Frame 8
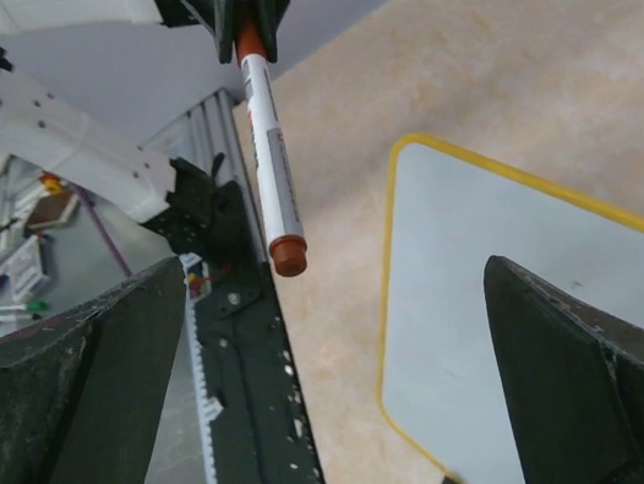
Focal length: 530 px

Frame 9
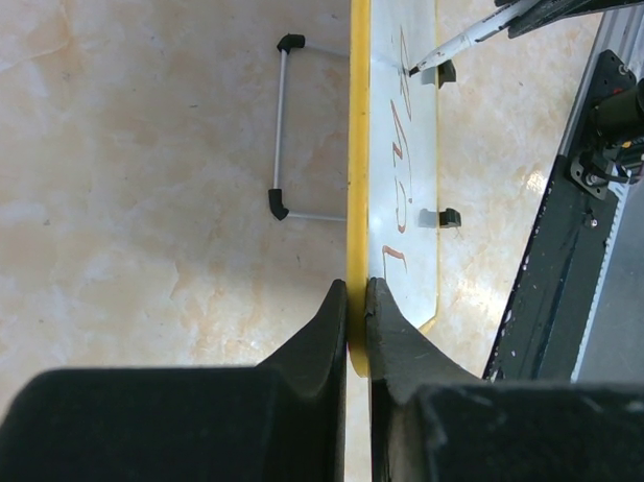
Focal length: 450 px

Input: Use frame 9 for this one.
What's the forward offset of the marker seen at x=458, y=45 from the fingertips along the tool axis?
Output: 5.8in.
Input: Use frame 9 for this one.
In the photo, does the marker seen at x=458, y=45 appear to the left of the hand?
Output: No
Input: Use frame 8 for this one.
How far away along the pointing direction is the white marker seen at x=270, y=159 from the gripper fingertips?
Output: That'd be 1.2in.
